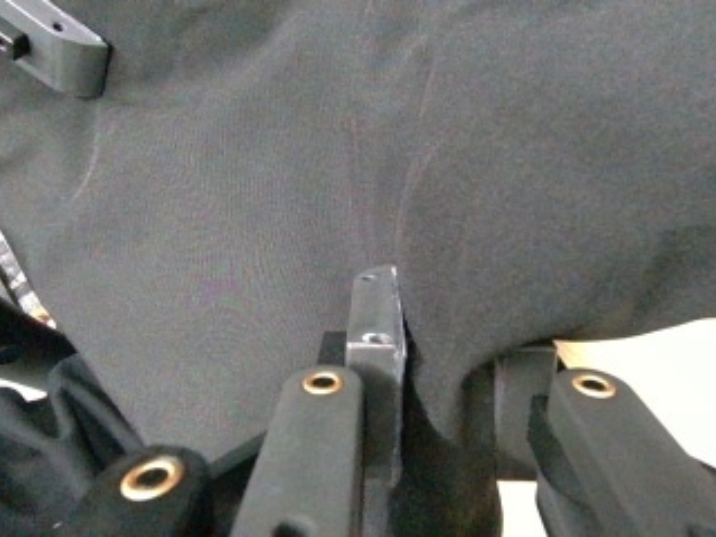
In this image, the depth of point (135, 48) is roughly 14.5 cm.
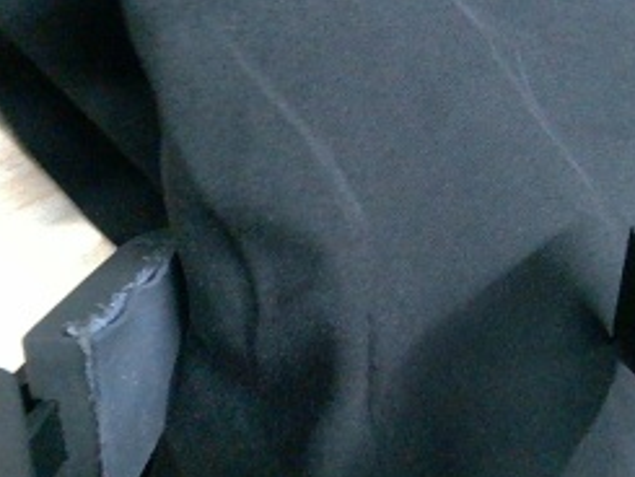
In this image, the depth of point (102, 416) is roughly 6.3 cm.
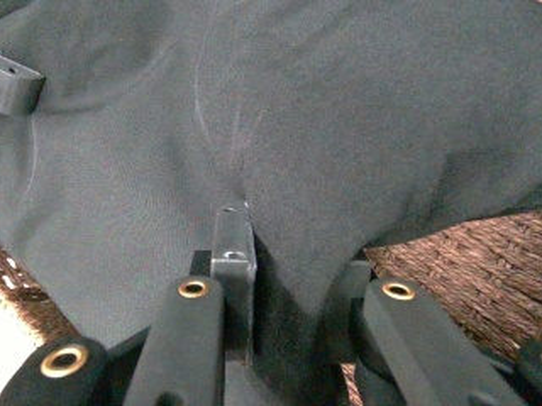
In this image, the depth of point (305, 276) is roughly 7.8 cm.
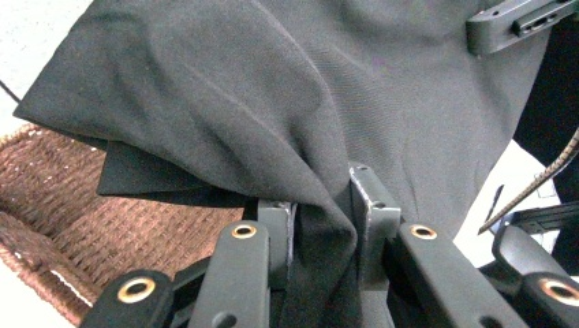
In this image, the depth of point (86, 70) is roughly 9.4 cm.
